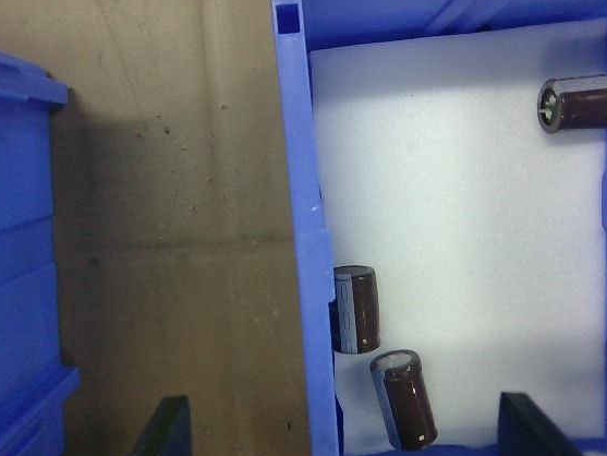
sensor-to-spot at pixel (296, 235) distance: 201 millimetres.
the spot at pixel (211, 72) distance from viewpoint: 320 millimetres.
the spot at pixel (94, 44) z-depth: 318 millimetres.
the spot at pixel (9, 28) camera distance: 317 millimetres.
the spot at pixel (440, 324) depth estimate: 314 millimetres.
